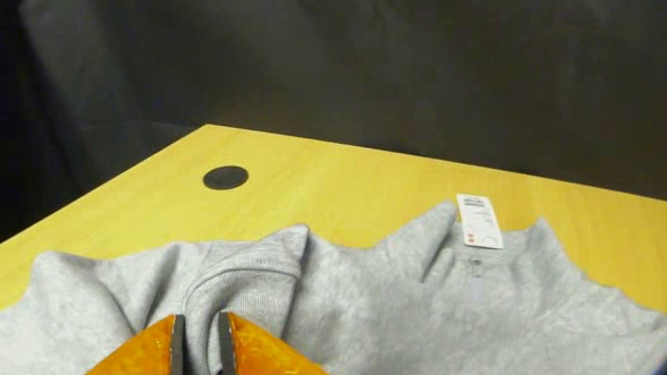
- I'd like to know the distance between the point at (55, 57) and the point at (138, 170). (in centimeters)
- Estimated: 39.5 centimeters.
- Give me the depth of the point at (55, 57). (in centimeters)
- Close to 52.8 centimeters.
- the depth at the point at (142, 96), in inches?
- Its depth is about 23.5 inches.
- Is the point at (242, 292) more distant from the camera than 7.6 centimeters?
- Yes.
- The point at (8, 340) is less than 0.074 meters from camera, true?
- No.
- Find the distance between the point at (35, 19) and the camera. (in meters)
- It's about 0.477 meters away.
